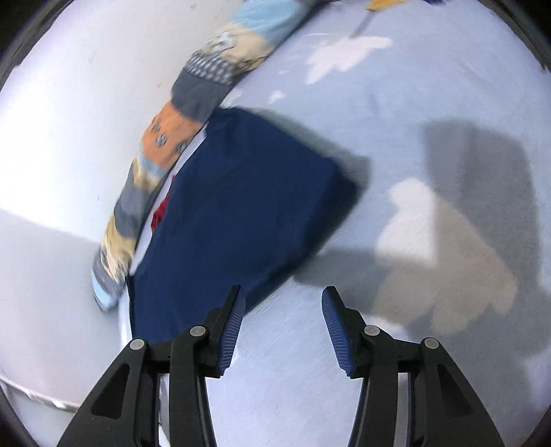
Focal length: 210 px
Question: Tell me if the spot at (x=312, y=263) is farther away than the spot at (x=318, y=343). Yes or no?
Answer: yes

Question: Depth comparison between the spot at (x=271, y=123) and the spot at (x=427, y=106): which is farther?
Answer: spot at (x=271, y=123)

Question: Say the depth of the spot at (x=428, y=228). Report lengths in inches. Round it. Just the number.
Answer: 4

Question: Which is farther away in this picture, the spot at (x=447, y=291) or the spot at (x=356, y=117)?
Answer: spot at (x=356, y=117)

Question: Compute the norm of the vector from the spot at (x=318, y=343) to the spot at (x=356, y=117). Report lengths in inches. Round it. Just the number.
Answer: 7

